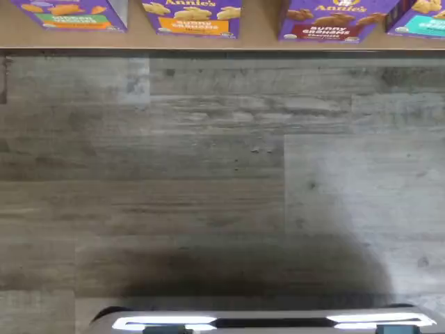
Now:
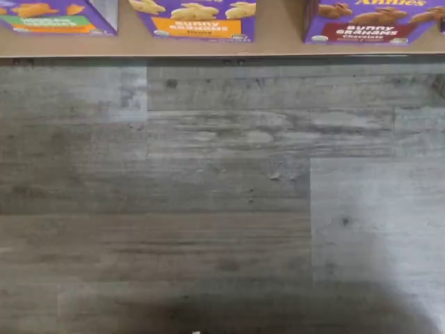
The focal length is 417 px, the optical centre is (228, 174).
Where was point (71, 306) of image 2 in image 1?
[87, 257]
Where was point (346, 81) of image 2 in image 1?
[313, 71]
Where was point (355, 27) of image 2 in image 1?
[317, 28]
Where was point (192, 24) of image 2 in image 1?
[190, 23]
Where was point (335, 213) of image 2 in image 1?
[304, 179]
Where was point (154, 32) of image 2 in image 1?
[158, 29]
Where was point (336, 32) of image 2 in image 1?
[303, 31]
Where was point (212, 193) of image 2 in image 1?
[204, 163]
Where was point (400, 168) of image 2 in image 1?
[356, 142]
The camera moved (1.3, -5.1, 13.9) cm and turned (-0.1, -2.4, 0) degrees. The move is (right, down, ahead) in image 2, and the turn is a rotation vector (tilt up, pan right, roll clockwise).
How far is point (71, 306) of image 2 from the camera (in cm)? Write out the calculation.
Same point in image 1: (87, 257)
Lens distortion: small
Without the rotation = (87, 257) rotated by (0.1, 2.4, 0) degrees = (106, 255)
Disparity in y = 255 − 306 = -51 px
Pixels from centre = 255 − 174 = 81 px
Depth = (focal length × move down − pixels from centre × move ahead) ÷ disparity = (417 × (-5.1) − 81 × 13.9) ÷ (-51) = (-2126.7 − 1125.9) ÷ (-51) = -3252.6 ÷ (-51) = 63.8 cm
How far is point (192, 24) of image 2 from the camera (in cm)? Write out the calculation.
Same point in image 1: (190, 23)
Lens distortion: small
Without the rotation = (190, 23) rotated by (0.1, 2.4, 0) degrees = (208, 23)
Disparity in x = 208 − 192 = 16 px
Pixels from centre = 208 − 228 = -20 px
Depth = (focal length × move right − pixels from centre × move ahead) ÷ disparity = (417 × 1.3 − (-20) × 13.9) ÷ 16 = (542.1 − (-278)) ÷ 16 = 820.1 ÷ 16 = 51.3 cm
